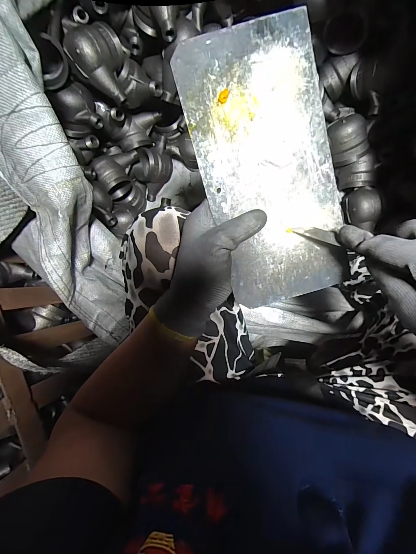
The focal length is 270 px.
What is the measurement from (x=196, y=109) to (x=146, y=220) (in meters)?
0.12

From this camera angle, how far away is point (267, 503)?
170mm

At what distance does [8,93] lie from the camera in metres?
0.30

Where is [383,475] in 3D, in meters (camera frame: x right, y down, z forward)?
(0.125, 0.142, 0.192)

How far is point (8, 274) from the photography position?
21.10 inches

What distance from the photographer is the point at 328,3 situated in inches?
17.46

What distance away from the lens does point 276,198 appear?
0.25 m

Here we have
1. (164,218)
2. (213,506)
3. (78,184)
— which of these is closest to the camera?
(213,506)

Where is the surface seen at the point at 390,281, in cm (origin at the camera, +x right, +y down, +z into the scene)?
(13.6, 0.3, 20.1)

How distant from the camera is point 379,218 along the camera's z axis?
58.1 centimetres

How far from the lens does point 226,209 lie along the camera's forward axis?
0.806 ft

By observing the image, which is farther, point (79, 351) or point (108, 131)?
point (108, 131)

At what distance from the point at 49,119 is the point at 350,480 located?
17.53 inches

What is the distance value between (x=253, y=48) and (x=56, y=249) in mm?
301

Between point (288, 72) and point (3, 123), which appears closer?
point (288, 72)

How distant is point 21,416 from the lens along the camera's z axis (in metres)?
0.42

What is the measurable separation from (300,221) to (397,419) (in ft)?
0.90

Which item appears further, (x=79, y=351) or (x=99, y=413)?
(x=79, y=351)

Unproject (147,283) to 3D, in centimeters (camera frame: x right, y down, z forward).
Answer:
(-6.4, 0.7, 28.4)

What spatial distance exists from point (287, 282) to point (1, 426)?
46.2 cm

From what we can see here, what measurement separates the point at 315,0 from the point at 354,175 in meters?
0.31

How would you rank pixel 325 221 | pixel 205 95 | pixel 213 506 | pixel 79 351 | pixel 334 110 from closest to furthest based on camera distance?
pixel 213 506
pixel 205 95
pixel 325 221
pixel 79 351
pixel 334 110

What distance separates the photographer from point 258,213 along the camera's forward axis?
0.781 ft
